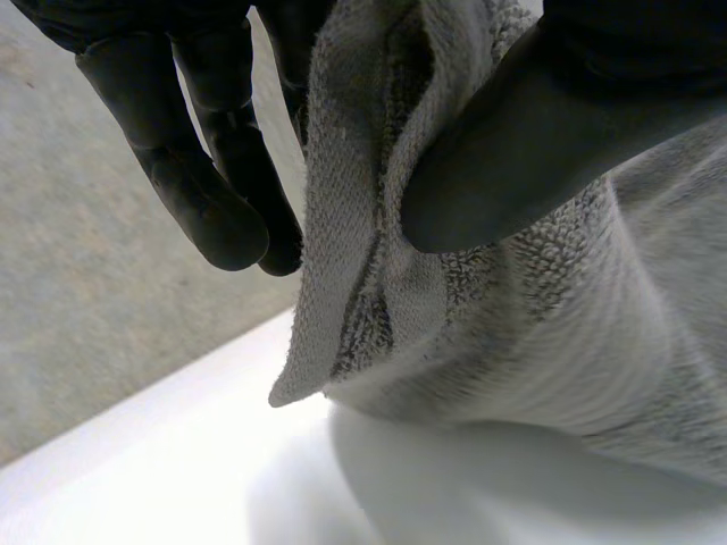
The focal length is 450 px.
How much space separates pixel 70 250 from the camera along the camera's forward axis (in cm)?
53.0

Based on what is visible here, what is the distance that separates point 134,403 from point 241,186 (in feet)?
1.64

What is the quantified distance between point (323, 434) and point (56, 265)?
1.387ft

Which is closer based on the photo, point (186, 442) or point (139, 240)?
point (186, 442)

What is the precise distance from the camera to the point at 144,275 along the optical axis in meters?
0.56

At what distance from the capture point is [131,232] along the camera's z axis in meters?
0.55

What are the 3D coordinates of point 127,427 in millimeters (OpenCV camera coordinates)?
(-251, 160, 469)

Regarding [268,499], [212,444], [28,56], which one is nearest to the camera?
[268,499]

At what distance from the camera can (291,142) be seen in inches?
24.24

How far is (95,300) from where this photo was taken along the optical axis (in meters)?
0.55

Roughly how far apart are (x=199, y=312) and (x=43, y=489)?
248mm

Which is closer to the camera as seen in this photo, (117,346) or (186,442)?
(186,442)

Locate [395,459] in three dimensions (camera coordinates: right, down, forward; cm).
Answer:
(1.8, 10.3, 25.0)

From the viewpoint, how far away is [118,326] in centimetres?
55.9

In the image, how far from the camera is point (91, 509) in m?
0.34

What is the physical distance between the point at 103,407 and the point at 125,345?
82 mm

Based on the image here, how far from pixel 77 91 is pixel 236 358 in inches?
14.28

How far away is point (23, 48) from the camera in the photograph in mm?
492

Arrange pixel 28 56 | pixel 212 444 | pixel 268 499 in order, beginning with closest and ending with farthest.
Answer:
1. pixel 268 499
2. pixel 212 444
3. pixel 28 56

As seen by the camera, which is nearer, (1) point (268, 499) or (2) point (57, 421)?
(1) point (268, 499)

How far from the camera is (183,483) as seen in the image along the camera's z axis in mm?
317

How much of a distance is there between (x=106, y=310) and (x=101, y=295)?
0.76 inches

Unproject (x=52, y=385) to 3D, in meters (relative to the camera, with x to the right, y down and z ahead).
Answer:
(-0.380, 0.133, 0.539)
